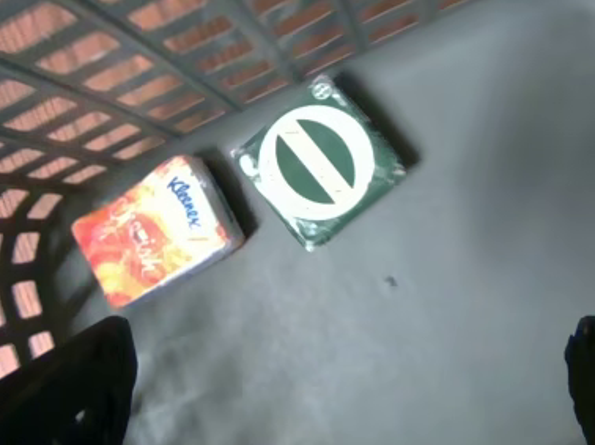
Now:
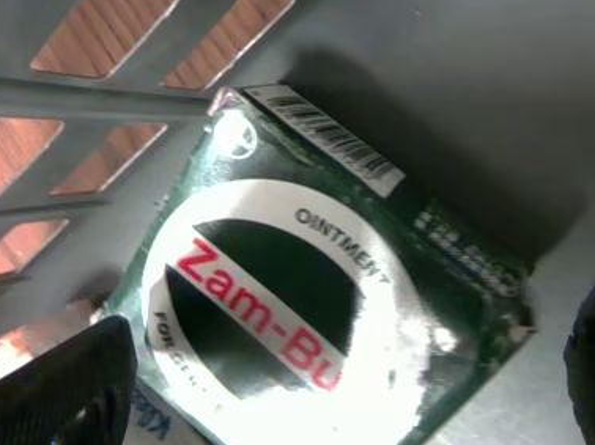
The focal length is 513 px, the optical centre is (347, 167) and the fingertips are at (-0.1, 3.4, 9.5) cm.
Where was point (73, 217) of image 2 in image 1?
[226, 112]
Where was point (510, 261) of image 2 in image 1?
[400, 159]
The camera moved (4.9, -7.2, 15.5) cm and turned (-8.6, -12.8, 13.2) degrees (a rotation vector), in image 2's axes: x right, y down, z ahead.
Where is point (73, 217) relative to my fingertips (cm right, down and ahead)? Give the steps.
In image 1: (226, 112)
Lens distortion: small
With the camera's turn undone = (226, 112) rotated by (8.6, 12.8, -13.2) degrees = (322, 52)
Shift in x = 322 - 73 = 249 px
Pixels from centre = 322 - 347 = -25 px
Depth = (focal length · move right - pixels from centre · move ahead) / shift = (513 · 4.9 - (-25) · 15.5) / 249 = (2513.7 - (-387.5)) / 249 = 2901.2 / 249 = 11.7 cm
Right of the camera = (x - centre x) · depth / focal length = (73 - 347) · 11.7 / 513 = -6.2 cm
Down from the camera = (y - centre y) · depth / focal length = (217 - 167) · 11.7 / 513 = 1.1 cm
From the fingertips = (right, down, depth) - fingertips = (-6.2, 1.1, 11.7) - (-0.1, 3.4, 9.5) = (-6.1, -2.3, 2.2) cm
Would closing now pinch that exact spot? no
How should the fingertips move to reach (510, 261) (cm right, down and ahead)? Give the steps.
In image 1: (400, 159)
Lens distortion: small
With the camera's turn undone = (400, 159) rotated by (8.6, 12.8, -13.2) degrees = (509, 53)
Shift in y = 53 - 261 = -208 px
Pixels from centre = 53 - 167 = -114 px
Depth = (focal length · move down - pixels from centre · move ahead) / shift = (513 · (-7.2) - (-114) · 15.5) / (-208) = (-3693.6 - (-1767)) / (-208) = -1926.6 / (-208) = 9.3 cm
Right of the camera = (x - centre x) · depth / focal length = (510 - 347) · 9.3 / 513 = 3.0 cm
Down from the camera = (y - centre y) · depth / focal length = (261 - 167) · 9.3 / 513 = 1.7 cm
From the fingertips = (right, down, depth) - fingertips = (3.0, 1.7, 9.3) - (-0.1, 3.4, 9.5) = (3.1, -1.7, -0.2) cm
Would closing now pinch that exact spot? maybe
